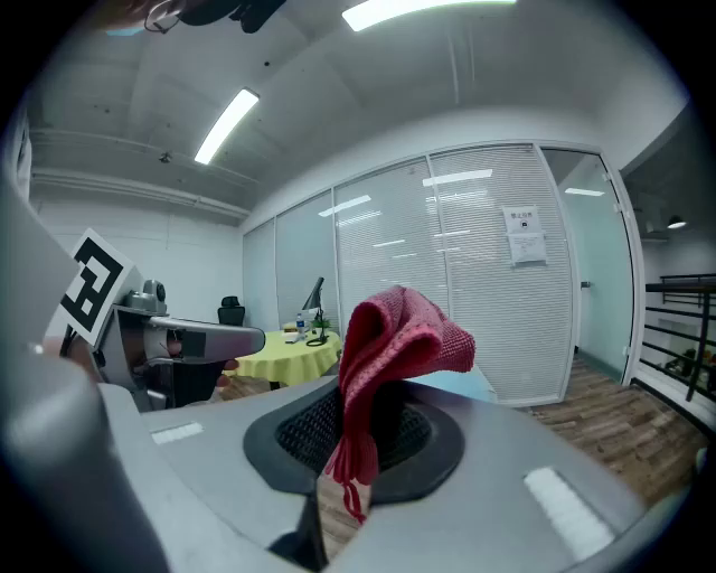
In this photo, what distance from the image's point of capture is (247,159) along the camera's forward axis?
2.268 m

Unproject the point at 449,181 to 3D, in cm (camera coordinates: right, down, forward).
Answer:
(81.5, -94.9, 127.8)

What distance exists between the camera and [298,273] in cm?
204.4

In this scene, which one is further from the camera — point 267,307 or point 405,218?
point 267,307

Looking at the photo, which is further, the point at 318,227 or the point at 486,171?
the point at 318,227

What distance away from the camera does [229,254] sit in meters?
2.632

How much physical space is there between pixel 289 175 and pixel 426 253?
92.17 inches

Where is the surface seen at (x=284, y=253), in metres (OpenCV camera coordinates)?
(-1.010, -0.453, 2.169)

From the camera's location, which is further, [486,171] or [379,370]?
[486,171]

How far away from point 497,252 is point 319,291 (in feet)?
4.821

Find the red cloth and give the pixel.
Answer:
[392, 337]

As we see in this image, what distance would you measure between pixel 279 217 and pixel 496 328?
2886mm

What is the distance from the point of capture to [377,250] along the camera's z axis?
1.606 m

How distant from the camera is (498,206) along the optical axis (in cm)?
109.5

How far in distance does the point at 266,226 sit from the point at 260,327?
1.609 metres

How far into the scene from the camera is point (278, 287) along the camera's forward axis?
7.303 ft

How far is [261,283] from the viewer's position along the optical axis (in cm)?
242.7

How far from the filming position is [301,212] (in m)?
2.047
